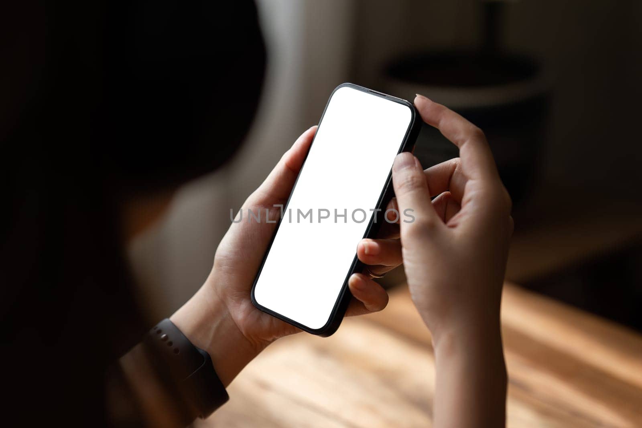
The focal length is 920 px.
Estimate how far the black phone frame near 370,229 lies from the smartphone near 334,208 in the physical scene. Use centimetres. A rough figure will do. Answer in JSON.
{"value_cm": 3}

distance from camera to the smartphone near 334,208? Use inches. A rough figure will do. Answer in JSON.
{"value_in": 21}

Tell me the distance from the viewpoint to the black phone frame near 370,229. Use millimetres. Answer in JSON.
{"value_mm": 510}

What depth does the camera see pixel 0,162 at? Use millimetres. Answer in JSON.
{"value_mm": 346}

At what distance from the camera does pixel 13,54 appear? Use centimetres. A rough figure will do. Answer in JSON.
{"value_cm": 34}

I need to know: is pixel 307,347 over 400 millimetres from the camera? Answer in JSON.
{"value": true}

